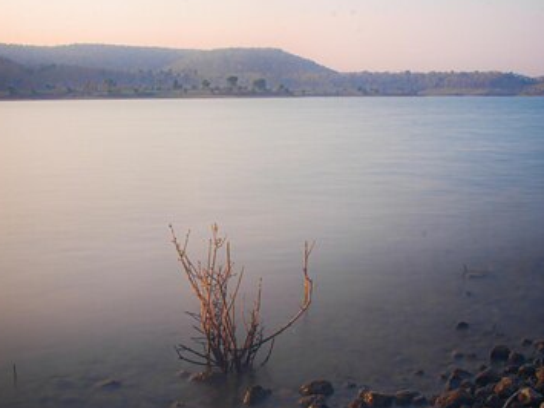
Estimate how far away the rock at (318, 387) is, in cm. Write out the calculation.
Edge pixels: (300, 388), (334, 388)
True size ~ 35.2 cm
Apparent size = 334 - 300 = 34 px
Focal length ~ 600 px
Distance = focal length * true size / apparent size = 600 * 35.2 / 34 = 621.2 cm
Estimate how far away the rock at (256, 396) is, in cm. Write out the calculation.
Edge pixels: (244, 395), (270, 395)
True size ~ 26.6 cm
Apparent size = 270 - 244 = 26 px
Distance = focal length * true size / apparent size = 600 * 26.6 / 26 = 613.8 cm
